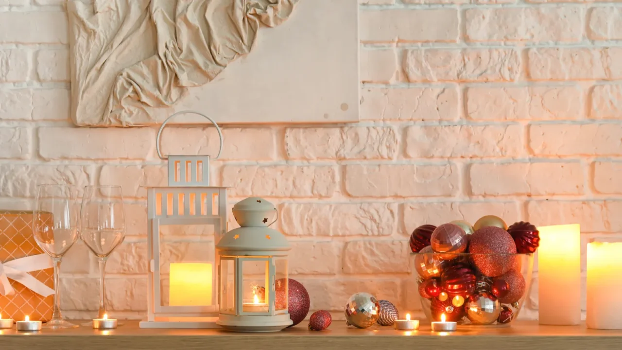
Query: Give me the direct distance from the white metal lantern at (x=184, y=243) to the surface at (x=438, y=290). Give it in feet. Just the number.
Result: 1.3
Query: Give me the depth of the brick at (x=464, y=141). Give it in feet. Just the number.
Result: 5.8
Query: the glowing pillar candle at (x=560, y=274) further than 11ft from cam
True or false?
Result: False
Query: How far apart are the glowing pillar candle at (x=560, y=274) and the glass bowl of ornaments at (x=475, y=270) in real space, point to point, in feet? Just the number.
Result: 0.5
